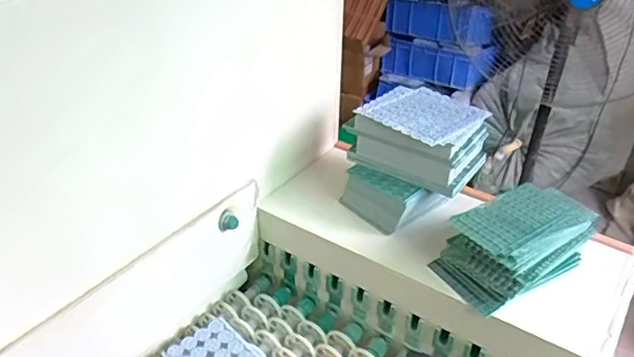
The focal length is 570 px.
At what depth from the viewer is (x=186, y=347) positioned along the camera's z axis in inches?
25.04

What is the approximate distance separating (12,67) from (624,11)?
1.521 metres

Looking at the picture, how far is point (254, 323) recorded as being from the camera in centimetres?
69.8

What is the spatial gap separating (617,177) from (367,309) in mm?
2371

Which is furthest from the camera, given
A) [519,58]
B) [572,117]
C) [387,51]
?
[387,51]

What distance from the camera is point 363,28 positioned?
2.813m

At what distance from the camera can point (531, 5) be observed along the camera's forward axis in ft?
7.472

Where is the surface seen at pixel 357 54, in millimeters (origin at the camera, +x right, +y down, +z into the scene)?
(200, -610, 2803)

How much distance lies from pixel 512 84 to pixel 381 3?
75.1cm

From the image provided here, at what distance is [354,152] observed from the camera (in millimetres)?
680

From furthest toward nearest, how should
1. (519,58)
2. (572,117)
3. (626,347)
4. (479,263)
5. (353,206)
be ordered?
(519,58) → (572,117) → (626,347) → (353,206) → (479,263)

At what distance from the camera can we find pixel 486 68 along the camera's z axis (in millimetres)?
2535

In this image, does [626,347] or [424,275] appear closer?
[424,275]

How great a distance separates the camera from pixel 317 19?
2.337ft

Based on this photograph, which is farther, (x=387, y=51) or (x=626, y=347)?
(x=387, y=51)

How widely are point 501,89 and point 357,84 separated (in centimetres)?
69.6

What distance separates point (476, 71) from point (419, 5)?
0.399 meters

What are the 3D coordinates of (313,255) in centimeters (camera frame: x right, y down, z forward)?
(-0.4, 9.4, 69.3)

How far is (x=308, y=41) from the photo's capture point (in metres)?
0.720

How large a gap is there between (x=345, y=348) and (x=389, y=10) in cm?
234.2

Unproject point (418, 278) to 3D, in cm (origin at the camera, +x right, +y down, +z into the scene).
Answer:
(11.0, 10.8, 61.3)

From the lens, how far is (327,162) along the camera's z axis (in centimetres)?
82.4

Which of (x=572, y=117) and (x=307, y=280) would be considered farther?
(x=572, y=117)
